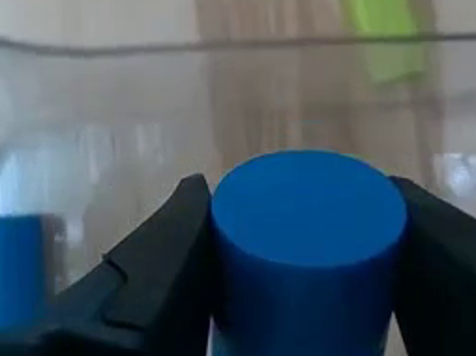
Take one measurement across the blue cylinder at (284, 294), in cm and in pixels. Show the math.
Real span ≈ 2.5 cm
Edges: (222, 294), (392, 294)
Span in the image = 392 − 222 = 170 px
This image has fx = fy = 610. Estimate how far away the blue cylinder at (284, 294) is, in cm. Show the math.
Distance = focal length × real span / span in the image = 610 × 2.5 / 170 = 9.0 cm
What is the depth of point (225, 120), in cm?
24.0
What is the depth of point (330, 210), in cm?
9.1
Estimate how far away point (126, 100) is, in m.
0.234
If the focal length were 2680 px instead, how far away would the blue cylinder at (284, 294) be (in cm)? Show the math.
Distance = focal length × real span / span in the image = 2680 × 2.5 / 170 = 39.4 cm
